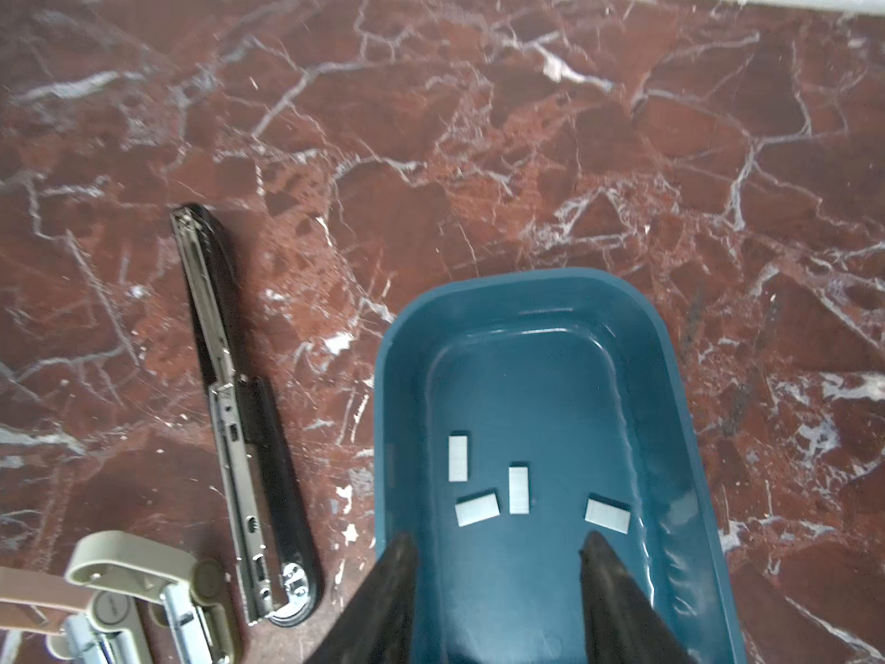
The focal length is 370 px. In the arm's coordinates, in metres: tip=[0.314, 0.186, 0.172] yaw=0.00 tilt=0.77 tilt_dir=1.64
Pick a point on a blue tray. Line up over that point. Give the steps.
Blue tray: pixel (534, 361)
Where the gripper would land: (504, 493)
Gap right in the picture ≈ 0.021 m
Gap up in the picture ≈ 0.081 m
Picture right, in the arm's axes = (cos(yaw), sin(yaw)) = (cos(0.00), sin(0.00)) = (1.000, 0.000)
Picture up, in the arm's axes = (-sin(yaw), cos(yaw)) = (0.000, 1.000)
Move = gap right * picture right + gap up * picture up = 0.021 * (1.000, 0.000) + 0.081 * (0.000, 1.000) = (0.021, 0.081) m
Goal = tip + move = (0.314, 0.186) + (0.021, 0.081) = (0.335, 0.267) m
Distance to move = sqrt(0.021^2 + 0.081^2) = 0.084 m
Lined up before the move (within 0.02 m)? 0.084 >= 0.02, so no
